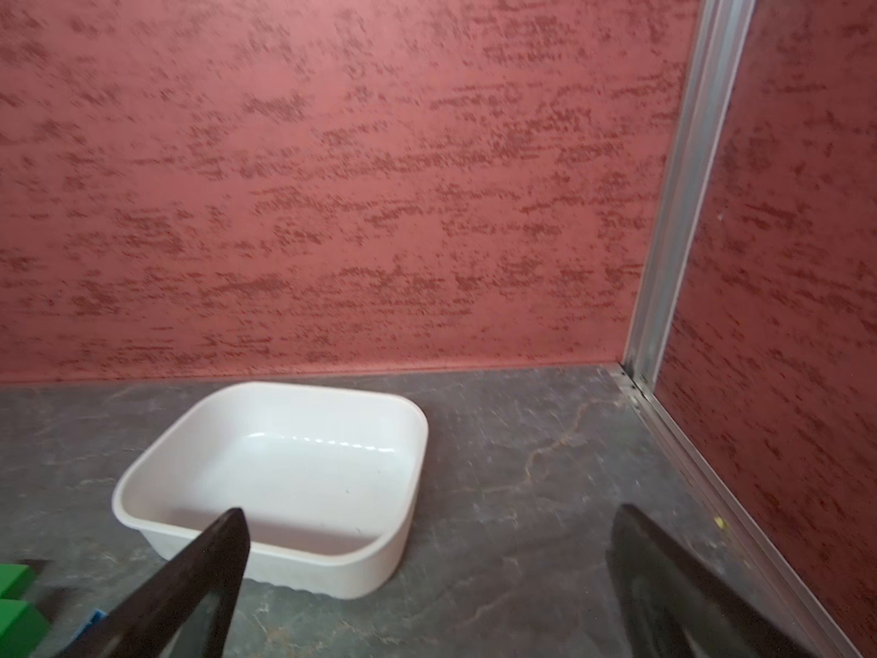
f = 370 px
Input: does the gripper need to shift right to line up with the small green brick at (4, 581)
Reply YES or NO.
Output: NO
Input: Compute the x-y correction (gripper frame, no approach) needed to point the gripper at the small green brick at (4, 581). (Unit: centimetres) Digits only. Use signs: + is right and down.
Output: -33.1, 21.9
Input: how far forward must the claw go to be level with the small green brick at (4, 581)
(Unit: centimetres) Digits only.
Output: 11.5
